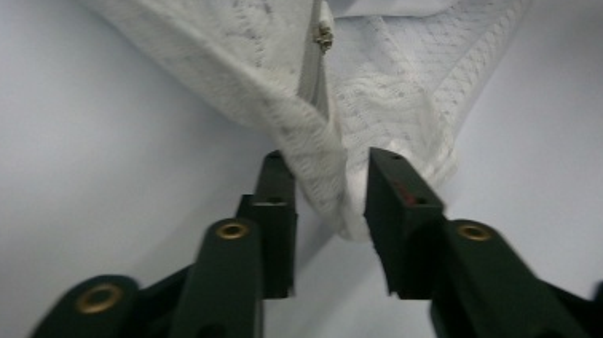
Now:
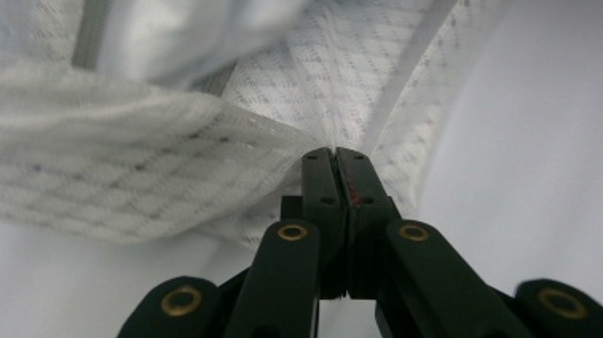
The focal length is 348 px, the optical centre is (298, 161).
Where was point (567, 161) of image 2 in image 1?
[567, 169]
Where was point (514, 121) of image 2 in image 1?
[530, 134]
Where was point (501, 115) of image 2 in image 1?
[521, 128]
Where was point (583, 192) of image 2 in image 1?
[578, 193]
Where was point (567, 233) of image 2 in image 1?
[565, 220]
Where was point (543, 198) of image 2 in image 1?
[548, 191]
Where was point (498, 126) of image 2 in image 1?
[518, 135]
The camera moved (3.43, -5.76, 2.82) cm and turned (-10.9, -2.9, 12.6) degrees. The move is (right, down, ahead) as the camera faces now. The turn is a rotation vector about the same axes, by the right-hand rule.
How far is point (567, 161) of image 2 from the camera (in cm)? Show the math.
Match in image 1: (567, 169)
Lens distortion: small
Corrected for the turn = (567, 169) rotated by (10.9, 2.9, -12.6) degrees = (593, 36)
Disparity in y = 36 − 161 = -125 px
Pixels from centre = 36 − 161 = -125 px
Depth = (focal length × move down − pixels from centre × move ahead) ÷ disparity = (348 × (-5.76) − (-125) × 2.82) ÷ (-125) = (-2004.48 − (-352.5)) ÷ (-125) = -1651.98 ÷ (-125) = 13.2 cm
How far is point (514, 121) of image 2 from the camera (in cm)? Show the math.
Match in image 1: (530, 134)
Lens distortion: small
Corrected for the turn = (530, 134) rotated by (10.9, 2.9, -12.6) degrees = (548, 6)
Disparity in y = 6 − 121 = -115 px
Pixels from centre = 6 − 161 = -155 px
Depth = (focal length × move down − pixels from centre × move ahead) ÷ disparity = (348 × (-5.76) − (-155) × 2.82) ÷ (-115) = (-2004.48 − (-437.1)) ÷ (-115) = -1567.38 ÷ (-115) = 13.6 cm
